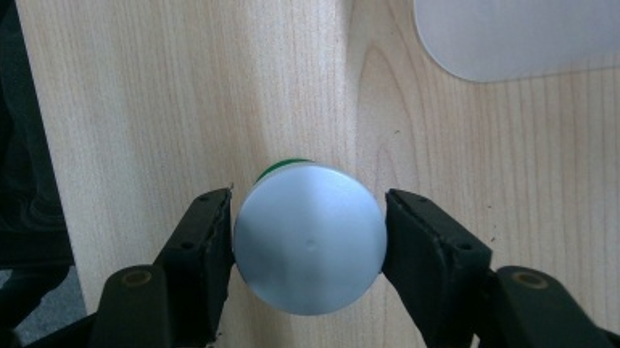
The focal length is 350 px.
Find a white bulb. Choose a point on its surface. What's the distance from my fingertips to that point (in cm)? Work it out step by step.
Where the fingertips would meet: pixel (305, 213), depth ≈ 11.2 cm
White bulb: pixel (310, 237), depth ≈ 8.3 cm
Ahead = object depth − fingertip depth = 8.3 − 11.2 = -2.9 cm
Right of the fingertips ≈ -0.1 cm
Down from the fingertips ≈ 0.4 cm
Straight-line distance = √(ahead² + right² + down²) = √((-2.9)² + (-0.1)² + 0.4²) = 2.9 cm
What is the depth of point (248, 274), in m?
0.085
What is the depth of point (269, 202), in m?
0.082
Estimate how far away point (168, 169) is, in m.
0.141
